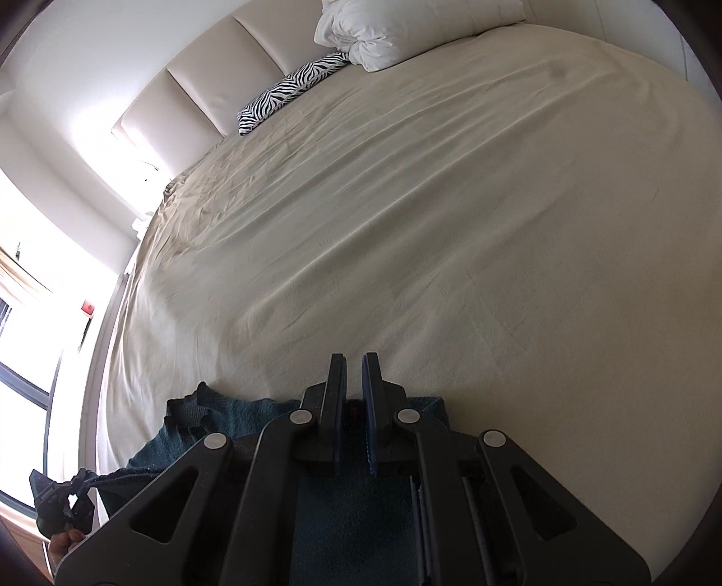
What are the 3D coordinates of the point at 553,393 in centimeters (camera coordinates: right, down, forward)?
(12.2, 6.3, 13.4)

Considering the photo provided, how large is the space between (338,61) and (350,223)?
1.033 meters

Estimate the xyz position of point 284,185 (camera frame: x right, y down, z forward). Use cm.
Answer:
(-12.8, -18.9, 45.7)

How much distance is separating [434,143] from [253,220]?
1.020 ft

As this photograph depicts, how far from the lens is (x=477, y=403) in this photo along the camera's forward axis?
159 mm

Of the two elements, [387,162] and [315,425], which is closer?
[315,425]

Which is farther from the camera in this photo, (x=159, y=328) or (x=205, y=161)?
(x=205, y=161)

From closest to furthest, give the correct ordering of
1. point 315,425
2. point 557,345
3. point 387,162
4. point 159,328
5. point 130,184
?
point 315,425, point 557,345, point 387,162, point 159,328, point 130,184

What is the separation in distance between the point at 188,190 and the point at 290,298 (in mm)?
1072

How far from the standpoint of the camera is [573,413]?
0.121m

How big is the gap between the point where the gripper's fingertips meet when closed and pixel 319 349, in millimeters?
117

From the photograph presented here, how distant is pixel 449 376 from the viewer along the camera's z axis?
0.580 feet

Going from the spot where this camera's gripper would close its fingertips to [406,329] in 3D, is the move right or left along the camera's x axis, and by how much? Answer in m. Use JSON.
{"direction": "right", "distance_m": 0.037}

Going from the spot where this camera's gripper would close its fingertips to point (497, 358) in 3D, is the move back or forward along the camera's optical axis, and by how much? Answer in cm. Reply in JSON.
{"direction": "forward", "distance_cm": 3.6}

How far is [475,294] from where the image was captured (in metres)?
0.195

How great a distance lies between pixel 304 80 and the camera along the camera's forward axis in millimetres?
896

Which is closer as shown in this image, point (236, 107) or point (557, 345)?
point (557, 345)

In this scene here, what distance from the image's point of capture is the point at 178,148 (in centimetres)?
121.1

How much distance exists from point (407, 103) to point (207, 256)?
0.461 m

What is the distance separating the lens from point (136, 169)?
1.323m

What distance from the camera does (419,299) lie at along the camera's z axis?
0.217 meters

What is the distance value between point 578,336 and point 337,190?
1.049ft

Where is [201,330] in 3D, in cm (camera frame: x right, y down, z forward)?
(-22.3, 5.5, 35.6)

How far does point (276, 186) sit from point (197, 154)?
4.097 ft

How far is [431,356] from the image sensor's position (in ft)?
0.625

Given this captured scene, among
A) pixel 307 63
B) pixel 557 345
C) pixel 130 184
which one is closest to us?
pixel 557 345

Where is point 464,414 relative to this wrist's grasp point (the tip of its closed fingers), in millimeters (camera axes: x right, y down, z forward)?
(68, 42, 31)
